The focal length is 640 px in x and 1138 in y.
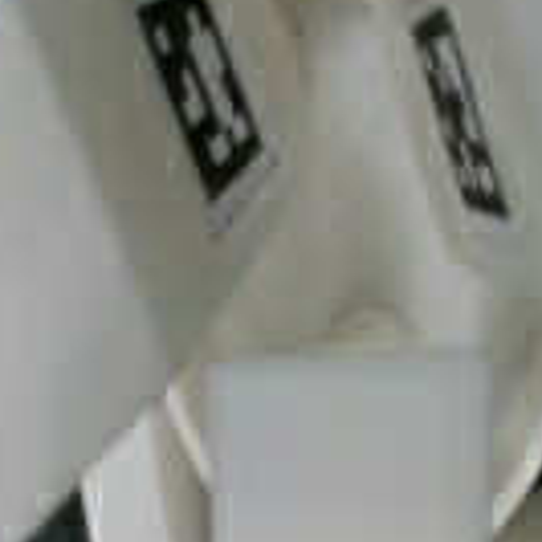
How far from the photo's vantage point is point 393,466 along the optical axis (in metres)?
0.077

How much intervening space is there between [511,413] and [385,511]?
0.089 m

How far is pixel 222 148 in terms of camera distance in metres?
0.109

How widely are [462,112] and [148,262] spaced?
4.9 cm

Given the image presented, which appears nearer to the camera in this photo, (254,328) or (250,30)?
(250,30)

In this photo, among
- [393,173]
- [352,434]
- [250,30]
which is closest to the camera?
[352,434]

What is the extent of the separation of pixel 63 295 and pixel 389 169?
0.093 m

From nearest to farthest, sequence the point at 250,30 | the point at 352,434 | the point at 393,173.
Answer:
1. the point at 352,434
2. the point at 250,30
3. the point at 393,173

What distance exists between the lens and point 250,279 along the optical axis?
0.549 ft

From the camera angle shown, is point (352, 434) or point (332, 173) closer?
point (352, 434)

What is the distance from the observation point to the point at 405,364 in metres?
0.076

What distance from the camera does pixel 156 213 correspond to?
0.091 meters

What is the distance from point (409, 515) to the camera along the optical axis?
7.8 cm

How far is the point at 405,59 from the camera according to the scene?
123 mm

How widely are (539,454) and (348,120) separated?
0.203 ft

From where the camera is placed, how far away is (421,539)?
0.255ft

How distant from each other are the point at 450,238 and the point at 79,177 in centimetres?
8.0

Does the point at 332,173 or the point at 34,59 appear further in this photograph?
the point at 332,173

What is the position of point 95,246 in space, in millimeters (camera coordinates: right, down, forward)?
(-22, -2, 83)

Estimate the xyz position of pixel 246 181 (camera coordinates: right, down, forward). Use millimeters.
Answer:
(-4, -9, 112)

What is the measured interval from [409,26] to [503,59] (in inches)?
1.47

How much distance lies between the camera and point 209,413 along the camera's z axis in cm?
8.1

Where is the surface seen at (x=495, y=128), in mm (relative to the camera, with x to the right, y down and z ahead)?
(30, -11, 87)
